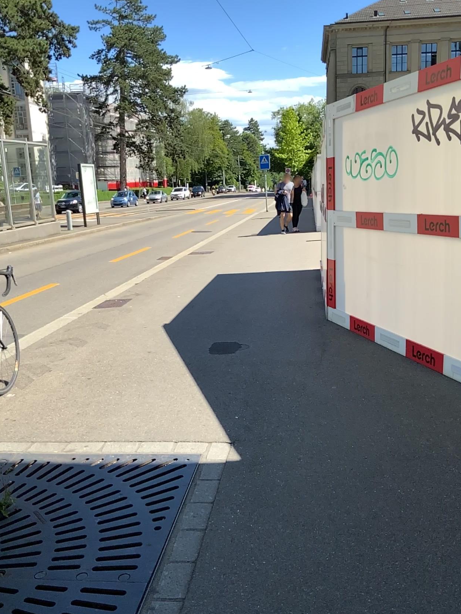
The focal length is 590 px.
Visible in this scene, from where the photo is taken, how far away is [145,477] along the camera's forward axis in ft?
9.95

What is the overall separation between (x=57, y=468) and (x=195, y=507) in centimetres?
90

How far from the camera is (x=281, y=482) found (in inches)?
112

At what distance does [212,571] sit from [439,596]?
81 centimetres

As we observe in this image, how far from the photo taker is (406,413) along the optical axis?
11.6 feet

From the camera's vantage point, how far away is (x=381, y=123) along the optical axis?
4662 millimetres

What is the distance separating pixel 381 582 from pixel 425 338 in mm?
2654

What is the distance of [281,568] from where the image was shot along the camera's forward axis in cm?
220

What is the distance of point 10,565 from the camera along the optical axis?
237 centimetres

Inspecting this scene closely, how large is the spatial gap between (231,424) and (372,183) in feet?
8.18

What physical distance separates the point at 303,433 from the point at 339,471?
1.67 feet

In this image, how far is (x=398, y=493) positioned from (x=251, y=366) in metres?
2.16

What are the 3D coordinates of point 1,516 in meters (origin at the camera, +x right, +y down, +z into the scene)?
(-1.03, 0.94, 2.68)

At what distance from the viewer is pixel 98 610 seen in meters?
2.10

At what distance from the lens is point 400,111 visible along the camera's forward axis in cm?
440

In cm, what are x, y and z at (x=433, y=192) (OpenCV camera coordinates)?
(143, -81, 411)

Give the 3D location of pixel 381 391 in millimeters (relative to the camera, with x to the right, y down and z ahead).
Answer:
(1016, 570, 3966)

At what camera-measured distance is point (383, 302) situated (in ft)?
16.3
